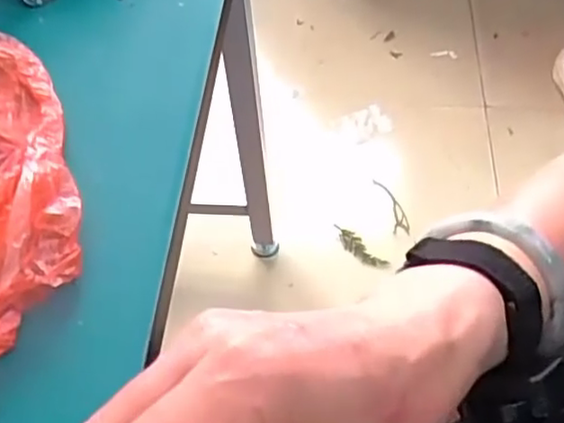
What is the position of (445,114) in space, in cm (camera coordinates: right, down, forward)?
(34.5, -20.7, 137.7)

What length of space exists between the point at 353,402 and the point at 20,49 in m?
0.317

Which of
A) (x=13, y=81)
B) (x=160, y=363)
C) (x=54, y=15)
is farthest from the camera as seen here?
(x=54, y=15)

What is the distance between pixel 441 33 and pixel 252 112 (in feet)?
2.536

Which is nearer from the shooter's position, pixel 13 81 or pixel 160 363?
pixel 160 363

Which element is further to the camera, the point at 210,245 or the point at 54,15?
the point at 210,245

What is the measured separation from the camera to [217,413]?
171 mm

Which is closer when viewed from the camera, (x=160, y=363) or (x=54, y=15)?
(x=160, y=363)

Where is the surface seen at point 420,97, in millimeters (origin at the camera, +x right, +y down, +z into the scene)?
(297, -248, 1397)

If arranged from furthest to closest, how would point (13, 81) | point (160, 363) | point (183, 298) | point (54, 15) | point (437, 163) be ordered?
point (437, 163), point (183, 298), point (54, 15), point (13, 81), point (160, 363)

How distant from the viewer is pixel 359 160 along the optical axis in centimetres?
132.4

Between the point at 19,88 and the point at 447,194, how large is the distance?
1006 millimetres

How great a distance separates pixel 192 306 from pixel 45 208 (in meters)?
0.824

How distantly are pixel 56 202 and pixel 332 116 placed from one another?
42.13 inches

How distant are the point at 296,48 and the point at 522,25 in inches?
20.55

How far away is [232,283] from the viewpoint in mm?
1185

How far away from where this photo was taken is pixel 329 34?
4.975ft

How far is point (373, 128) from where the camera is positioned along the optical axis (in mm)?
1348

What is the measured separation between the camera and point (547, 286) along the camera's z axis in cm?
27.7

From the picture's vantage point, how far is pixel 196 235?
1152 mm

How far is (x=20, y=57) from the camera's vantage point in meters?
0.386

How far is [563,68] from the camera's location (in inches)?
54.82

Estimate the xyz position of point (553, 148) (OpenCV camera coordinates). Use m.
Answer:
(0.548, -0.130, 1.336)
